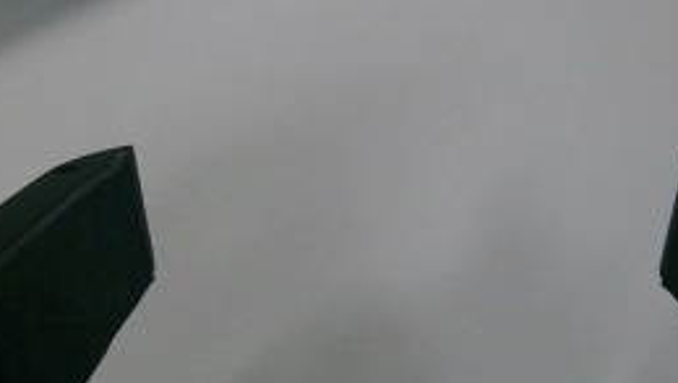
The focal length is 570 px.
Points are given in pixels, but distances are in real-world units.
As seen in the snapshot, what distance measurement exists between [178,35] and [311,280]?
4.04 inches

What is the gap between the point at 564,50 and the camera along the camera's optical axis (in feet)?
0.609

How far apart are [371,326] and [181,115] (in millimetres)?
89

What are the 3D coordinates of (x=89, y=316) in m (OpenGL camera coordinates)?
(-0.034, -0.017, -0.080)

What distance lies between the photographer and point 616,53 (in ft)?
0.605

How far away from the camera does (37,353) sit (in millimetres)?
70

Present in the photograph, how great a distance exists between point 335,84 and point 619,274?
100 mm

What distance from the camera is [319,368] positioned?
0.134m

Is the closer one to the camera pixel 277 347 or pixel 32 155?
pixel 277 347

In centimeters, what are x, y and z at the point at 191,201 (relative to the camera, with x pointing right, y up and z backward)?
(-4.1, -0.3, -16.1)

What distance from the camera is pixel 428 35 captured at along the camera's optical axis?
7.55 inches

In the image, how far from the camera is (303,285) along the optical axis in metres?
0.146

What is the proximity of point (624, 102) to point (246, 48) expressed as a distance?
4.87 inches

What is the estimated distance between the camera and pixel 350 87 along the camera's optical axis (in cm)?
18.0

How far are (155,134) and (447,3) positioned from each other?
0.109 meters

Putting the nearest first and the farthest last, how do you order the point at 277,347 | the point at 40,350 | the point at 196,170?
1. the point at 40,350
2. the point at 277,347
3. the point at 196,170

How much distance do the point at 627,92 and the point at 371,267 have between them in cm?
10.2

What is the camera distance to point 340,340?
138 mm

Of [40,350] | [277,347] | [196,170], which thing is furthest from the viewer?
[196,170]

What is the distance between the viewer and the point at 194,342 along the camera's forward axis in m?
0.139

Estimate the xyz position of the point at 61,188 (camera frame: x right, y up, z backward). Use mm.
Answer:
(-39, 0, -81)

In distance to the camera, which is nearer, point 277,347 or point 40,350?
point 40,350

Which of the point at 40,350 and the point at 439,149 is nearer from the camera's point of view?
the point at 40,350
